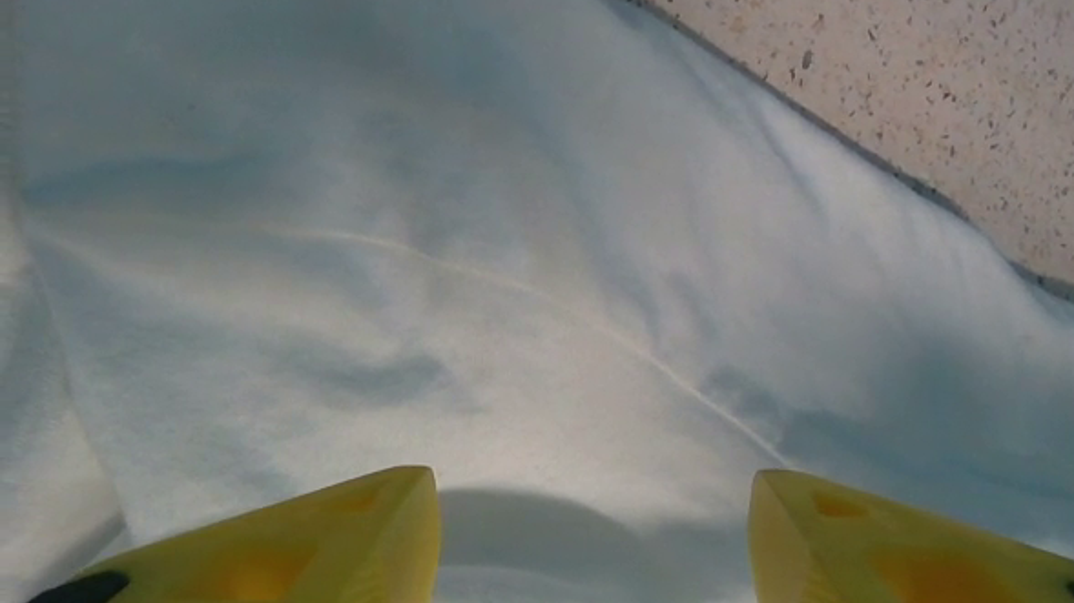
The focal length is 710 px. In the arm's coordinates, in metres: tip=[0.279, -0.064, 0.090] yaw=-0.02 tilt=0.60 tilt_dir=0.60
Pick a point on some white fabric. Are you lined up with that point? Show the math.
White fabric: at (378, 195)
Spot straight below the gripper: (427, 353)
Error right in the picture ≈ -0.010 m
Error up in the picture ≈ 0.036 m
Picture right, in the arm's axes = (cos(yaw), sin(yaw)) = (cos(-0.02), sin(-0.02)) = (1.000, -0.020)
Picture up, in the arm's axes = (-sin(yaw), cos(yaw)) = (0.020, 1.000)
Move = error right × picture right + error up × picture up = -0.010 × (1.000, -0.020) + 0.036 × (0.020, 1.000) = (-0.009, 0.036) m
New position = tip + move = (0.279, -0.064) + (-0.009, 0.036) = (0.270, -0.028) m
Distance to move = √((-0.009)² + 0.036²) = 0.037 m
Lined up (within 0.02 m)? 0.037 ≥ 0.02, so no
